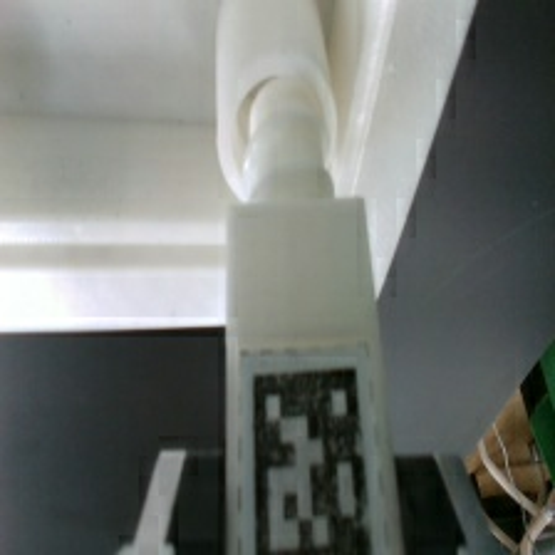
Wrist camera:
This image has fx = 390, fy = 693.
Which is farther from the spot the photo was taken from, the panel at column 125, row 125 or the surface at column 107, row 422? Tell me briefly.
the surface at column 107, row 422
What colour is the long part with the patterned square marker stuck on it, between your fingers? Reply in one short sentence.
The part is white.
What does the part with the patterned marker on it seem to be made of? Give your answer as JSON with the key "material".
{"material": "plastic"}
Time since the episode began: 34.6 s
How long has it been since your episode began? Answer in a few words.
34.6 seconds
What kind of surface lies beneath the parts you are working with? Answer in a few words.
A plain, dark grey surface
